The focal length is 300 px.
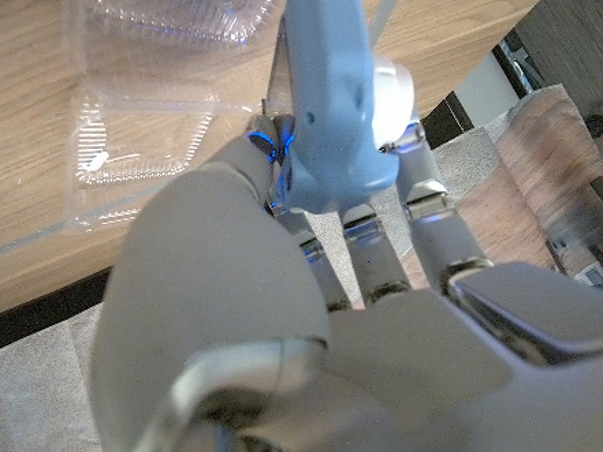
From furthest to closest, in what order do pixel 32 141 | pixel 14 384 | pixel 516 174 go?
pixel 516 174
pixel 14 384
pixel 32 141

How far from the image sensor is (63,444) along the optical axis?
0.429m

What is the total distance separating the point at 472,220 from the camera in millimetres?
603

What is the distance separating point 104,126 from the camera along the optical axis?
0.684 ft

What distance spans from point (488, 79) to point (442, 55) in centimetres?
157.2

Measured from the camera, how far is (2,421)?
41.9 cm

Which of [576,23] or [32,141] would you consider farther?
[576,23]

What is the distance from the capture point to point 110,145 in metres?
0.230

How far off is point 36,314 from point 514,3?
798mm

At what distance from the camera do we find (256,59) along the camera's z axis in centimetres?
23.1

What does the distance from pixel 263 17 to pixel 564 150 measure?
0.694 meters

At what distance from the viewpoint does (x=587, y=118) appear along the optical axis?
1438 mm

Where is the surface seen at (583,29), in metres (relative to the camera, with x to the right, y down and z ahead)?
(1.055, -0.689, 1.367)

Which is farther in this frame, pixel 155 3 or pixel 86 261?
pixel 86 261

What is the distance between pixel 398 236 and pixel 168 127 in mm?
480

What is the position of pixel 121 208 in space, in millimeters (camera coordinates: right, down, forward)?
(-185, -17, 286)

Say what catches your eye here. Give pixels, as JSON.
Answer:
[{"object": "clear plastic clamshell container", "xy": [151, 97]}]

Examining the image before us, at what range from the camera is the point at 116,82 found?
185mm
